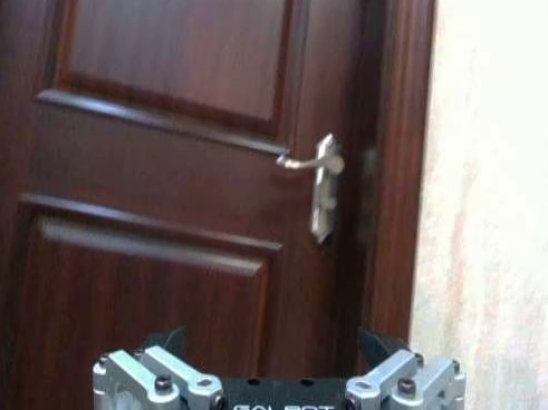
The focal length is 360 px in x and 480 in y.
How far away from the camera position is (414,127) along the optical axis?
23.44 inches

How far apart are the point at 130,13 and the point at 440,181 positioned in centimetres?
57.9

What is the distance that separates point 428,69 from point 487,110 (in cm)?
13.1

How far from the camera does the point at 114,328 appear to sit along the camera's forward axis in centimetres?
59.0

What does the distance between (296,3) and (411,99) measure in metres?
0.258

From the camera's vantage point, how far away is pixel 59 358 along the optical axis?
0.569 metres

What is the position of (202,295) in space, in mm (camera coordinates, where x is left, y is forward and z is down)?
(125, 623, 120)

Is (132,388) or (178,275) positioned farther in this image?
(178,275)

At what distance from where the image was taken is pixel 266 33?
0.678 meters

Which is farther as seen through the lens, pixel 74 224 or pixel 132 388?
pixel 74 224

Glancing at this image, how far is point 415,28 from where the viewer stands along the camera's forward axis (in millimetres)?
612

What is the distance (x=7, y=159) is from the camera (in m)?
0.569

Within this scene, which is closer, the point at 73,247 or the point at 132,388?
the point at 132,388

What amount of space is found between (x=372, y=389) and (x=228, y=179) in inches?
21.11

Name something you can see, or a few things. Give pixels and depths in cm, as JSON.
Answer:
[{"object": "dark door", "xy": [172, 167], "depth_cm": 62.6}]

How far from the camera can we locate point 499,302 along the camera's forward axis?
0.626 meters

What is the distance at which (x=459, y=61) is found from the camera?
2.105 ft

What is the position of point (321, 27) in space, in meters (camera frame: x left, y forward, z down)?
(-0.092, 0.701, -0.255)
